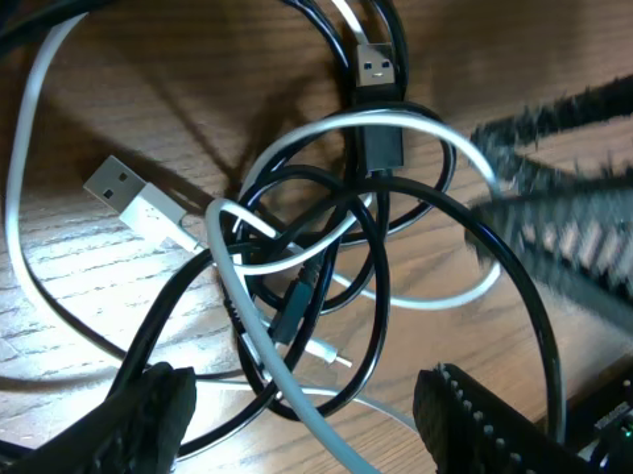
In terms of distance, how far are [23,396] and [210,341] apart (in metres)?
0.06

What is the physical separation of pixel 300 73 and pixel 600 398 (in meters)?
0.39

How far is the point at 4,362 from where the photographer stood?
12.2 cm

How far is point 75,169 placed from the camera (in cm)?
11.5

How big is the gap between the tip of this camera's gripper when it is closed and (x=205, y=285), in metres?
0.07

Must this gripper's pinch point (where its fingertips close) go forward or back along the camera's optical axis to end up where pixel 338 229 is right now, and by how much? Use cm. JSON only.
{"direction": "forward", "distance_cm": 5.4}

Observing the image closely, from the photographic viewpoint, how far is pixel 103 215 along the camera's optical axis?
0.12 meters

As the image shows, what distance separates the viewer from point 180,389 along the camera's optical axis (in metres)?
0.09

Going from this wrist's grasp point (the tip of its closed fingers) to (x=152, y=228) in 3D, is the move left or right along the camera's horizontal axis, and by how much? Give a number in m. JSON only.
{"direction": "left", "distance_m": 0.046}

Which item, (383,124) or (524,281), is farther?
(383,124)

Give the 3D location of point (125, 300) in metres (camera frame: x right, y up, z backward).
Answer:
(-0.061, -0.020, -0.135)

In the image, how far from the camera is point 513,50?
185mm

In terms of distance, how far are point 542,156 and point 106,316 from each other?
0.702 ft

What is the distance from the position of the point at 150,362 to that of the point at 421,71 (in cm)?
14.6

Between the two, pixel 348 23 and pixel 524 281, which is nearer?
pixel 524 281

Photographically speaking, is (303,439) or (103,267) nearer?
(103,267)

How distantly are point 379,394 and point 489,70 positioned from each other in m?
0.16

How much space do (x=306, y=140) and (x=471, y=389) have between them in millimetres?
91

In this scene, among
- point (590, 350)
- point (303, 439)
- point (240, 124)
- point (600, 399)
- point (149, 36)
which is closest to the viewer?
point (149, 36)

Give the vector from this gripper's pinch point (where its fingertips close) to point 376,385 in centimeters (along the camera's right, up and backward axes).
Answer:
(3.3, -4.1, -12.2)

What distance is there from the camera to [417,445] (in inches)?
10.22

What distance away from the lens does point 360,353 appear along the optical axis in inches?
7.97

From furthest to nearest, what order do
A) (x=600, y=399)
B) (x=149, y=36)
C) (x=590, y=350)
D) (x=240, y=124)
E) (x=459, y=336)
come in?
1. (x=600, y=399)
2. (x=590, y=350)
3. (x=459, y=336)
4. (x=240, y=124)
5. (x=149, y=36)

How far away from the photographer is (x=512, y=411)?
7.0 centimetres

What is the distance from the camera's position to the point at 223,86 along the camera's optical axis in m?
0.13

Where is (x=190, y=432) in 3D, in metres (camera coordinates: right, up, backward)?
(-0.050, -0.077, -0.167)

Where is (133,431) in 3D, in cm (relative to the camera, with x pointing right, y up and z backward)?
(-3.0, -3.2, -6.9)
